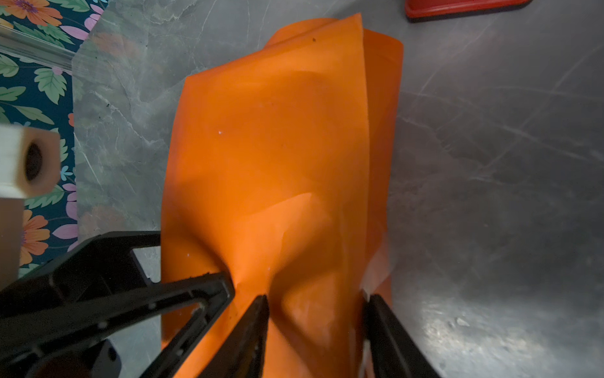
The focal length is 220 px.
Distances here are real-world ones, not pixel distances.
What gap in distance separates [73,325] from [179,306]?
0.03 m

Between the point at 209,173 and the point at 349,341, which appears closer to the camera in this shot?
the point at 349,341

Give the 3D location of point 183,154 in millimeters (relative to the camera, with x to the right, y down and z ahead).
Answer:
(-68, -19, 130)

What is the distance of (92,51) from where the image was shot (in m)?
0.45

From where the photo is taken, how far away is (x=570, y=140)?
94mm

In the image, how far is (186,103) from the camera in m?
0.13

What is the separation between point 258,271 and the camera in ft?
0.34

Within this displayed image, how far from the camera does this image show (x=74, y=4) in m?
0.44

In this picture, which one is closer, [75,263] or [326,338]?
[326,338]

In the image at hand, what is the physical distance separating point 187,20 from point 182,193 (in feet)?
0.81

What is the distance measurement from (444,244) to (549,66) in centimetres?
9.9

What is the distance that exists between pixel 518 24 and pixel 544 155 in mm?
66

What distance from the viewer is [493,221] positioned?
11.0 centimetres

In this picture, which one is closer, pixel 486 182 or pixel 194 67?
pixel 486 182

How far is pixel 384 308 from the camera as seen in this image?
0.08 m

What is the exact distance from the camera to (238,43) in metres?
0.22

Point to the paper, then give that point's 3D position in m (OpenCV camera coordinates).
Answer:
[269, 144], at (-0.013, -0.018, 0.095)

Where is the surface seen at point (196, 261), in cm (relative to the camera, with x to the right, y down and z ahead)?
(-6.2, 4.0, 13.5)
